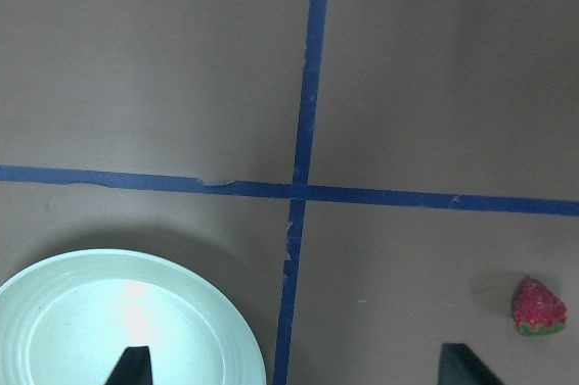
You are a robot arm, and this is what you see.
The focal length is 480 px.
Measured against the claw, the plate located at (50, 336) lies left.
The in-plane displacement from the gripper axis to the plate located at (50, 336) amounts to 6.2 in left and 2.2 in down.
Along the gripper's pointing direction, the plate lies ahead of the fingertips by 6.0 in.
